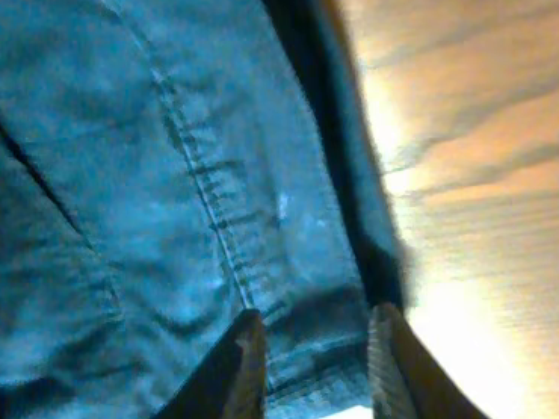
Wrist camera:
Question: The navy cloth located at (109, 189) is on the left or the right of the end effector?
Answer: left

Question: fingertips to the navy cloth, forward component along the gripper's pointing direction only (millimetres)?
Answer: 82

